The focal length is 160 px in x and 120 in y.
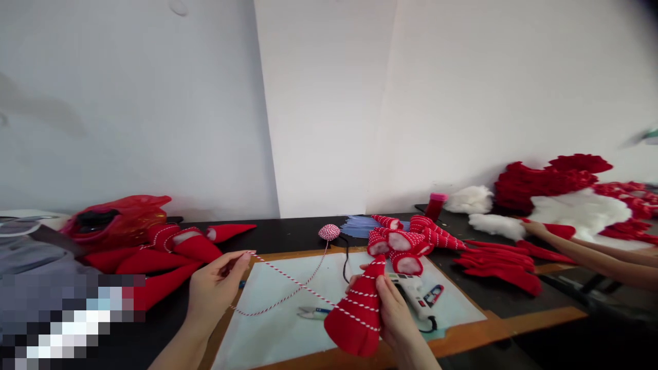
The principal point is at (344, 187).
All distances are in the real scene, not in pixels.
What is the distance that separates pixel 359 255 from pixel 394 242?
138mm

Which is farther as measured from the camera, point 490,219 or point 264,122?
point 490,219

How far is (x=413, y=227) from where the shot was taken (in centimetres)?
67.0

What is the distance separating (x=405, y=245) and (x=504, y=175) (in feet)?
3.662

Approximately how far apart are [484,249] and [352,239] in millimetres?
467

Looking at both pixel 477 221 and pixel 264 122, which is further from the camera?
pixel 477 221

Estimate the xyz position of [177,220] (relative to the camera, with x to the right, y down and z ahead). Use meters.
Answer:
(-0.798, 0.210, 0.768)

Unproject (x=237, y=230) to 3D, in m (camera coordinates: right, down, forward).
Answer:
(-0.409, 0.219, 0.616)

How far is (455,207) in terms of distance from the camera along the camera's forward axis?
2.979 ft

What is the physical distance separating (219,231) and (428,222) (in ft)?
2.618

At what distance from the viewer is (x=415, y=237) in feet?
1.656

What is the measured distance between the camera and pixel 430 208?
0.826m

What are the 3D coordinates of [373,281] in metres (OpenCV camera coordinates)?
(0.049, 0.211, 0.271)

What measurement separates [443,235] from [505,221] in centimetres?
37.5

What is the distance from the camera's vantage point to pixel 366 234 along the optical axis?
65.1cm

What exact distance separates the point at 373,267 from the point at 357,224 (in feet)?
1.427

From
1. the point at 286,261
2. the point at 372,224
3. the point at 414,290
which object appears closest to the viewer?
the point at 414,290

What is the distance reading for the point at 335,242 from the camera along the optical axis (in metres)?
0.611

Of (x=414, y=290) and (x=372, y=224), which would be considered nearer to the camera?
(x=414, y=290)

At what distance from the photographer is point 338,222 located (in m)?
0.741

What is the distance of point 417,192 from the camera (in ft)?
3.590

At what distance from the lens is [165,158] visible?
0.649 metres

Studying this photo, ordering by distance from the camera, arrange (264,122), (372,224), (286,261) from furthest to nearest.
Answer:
(372,224) → (264,122) → (286,261)
